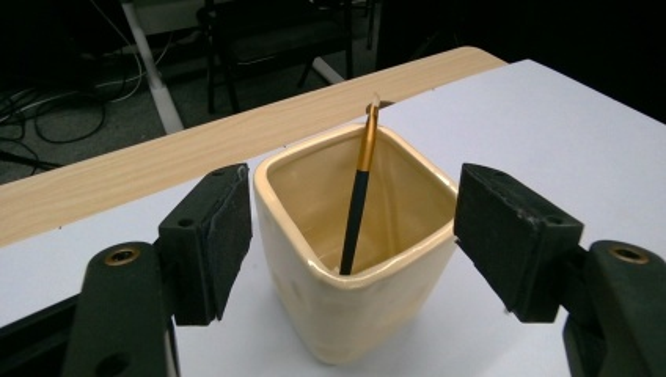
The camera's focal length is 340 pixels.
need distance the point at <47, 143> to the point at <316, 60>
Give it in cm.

117.5 cm.

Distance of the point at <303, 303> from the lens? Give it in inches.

6.4 in.

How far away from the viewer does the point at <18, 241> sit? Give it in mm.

282 mm.

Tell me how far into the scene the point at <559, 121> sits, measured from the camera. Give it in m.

0.387 m.

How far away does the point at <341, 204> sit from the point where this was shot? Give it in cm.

22.1 cm.

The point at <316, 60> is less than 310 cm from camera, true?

Yes.

